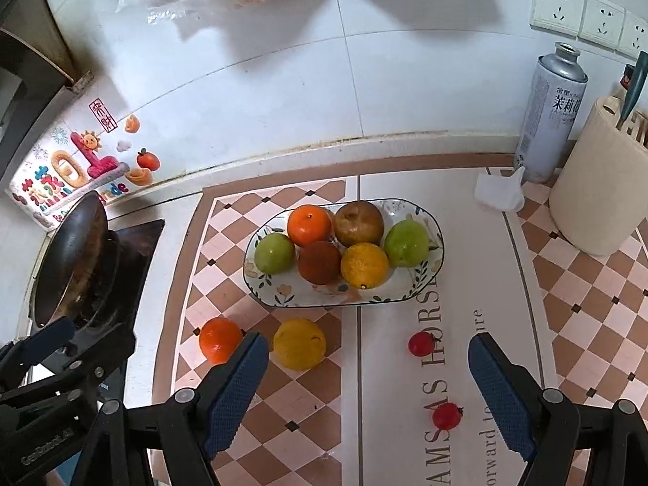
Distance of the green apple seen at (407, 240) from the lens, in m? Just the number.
0.342
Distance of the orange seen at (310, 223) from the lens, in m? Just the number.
0.376
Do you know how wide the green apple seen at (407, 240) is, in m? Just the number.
0.054
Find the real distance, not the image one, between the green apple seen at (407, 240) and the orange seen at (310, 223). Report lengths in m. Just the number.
0.128
